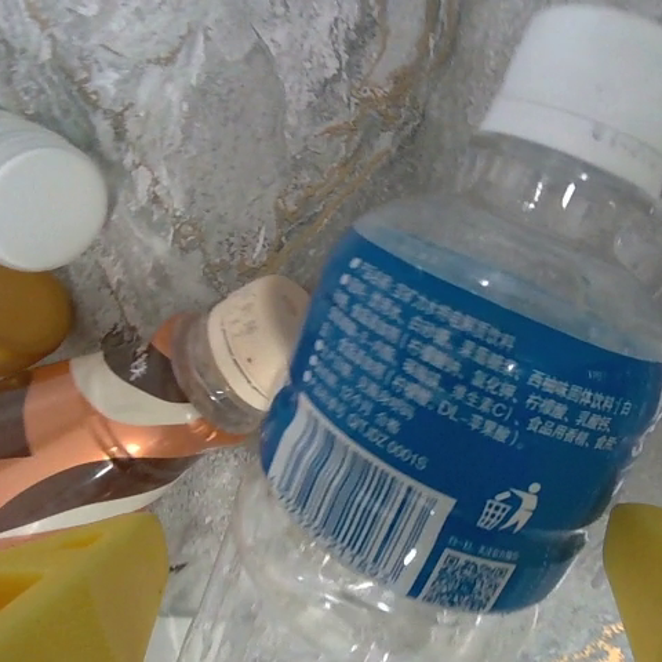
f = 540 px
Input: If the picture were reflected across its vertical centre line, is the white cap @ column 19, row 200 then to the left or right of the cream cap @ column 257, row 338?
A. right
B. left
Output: A
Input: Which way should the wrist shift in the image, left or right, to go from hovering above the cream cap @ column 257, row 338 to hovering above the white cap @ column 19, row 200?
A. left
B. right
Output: A
